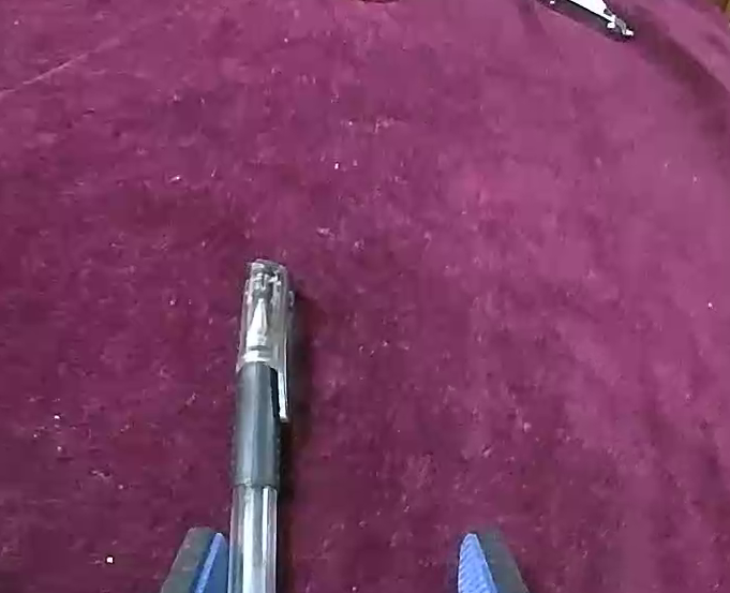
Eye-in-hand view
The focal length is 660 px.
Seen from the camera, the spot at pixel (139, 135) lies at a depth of 21.3 centimeters.
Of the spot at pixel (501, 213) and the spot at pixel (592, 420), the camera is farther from the spot at pixel (501, 213).
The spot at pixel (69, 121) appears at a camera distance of 21.5 centimeters.
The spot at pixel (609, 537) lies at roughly 13.7 centimeters from the camera.
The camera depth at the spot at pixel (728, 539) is 14.0 centimeters.
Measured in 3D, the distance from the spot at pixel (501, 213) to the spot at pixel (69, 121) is 15.4 centimeters.
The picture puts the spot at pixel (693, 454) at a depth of 15.6 centimeters.
